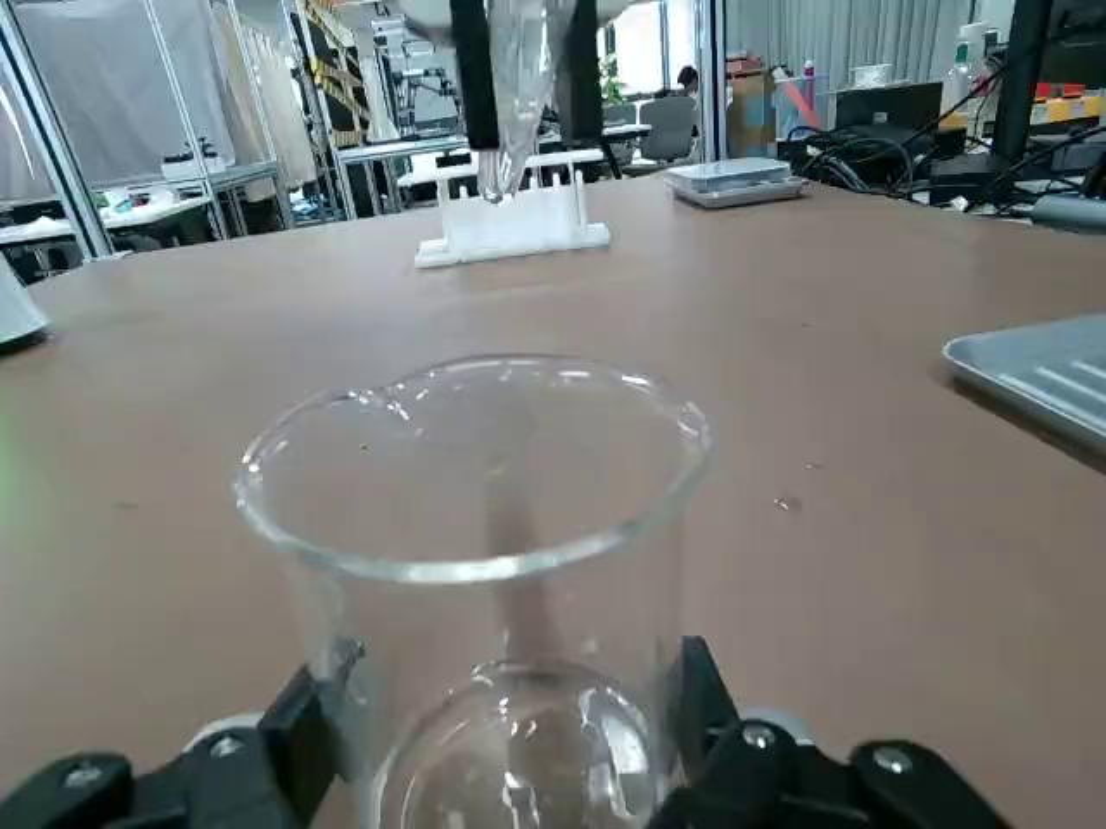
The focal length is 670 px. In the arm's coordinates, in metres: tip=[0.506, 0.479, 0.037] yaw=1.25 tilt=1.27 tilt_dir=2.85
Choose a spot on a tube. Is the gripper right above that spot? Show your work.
Tube: pixel (515, 71)
Going straight down, the gripper lands at: (537, 755)
Error right in the picture ≈ 0.011 m, ignoring height (the point only appears left of the landing spot because of the viewpoint)
Error up in the picture ≈ 0.107 m
Picture right, in the arm's axes = (cos(yaw), sin(yaw)) = (cos(1.25), sin(1.25)) = (0.315, 0.949)
Picture up, in the arm's axes = (-sin(yaw), cos(yaw)) = (-0.949, 0.315)
Move = error right × picture right + error up × picture up = 0.011 × (0.315, 0.949) + 0.107 × (-0.949, 0.315) = (-0.098, 0.044) m
Goal = tip + move = (0.506, 0.479) + (-0.098, 0.044) = (0.408, 0.523) m
Distance to move = √((-0.098)² + 0.044²) = 0.107 m
Lined up (within 0.02 m)? 0.107 ≥ 0.02, so no
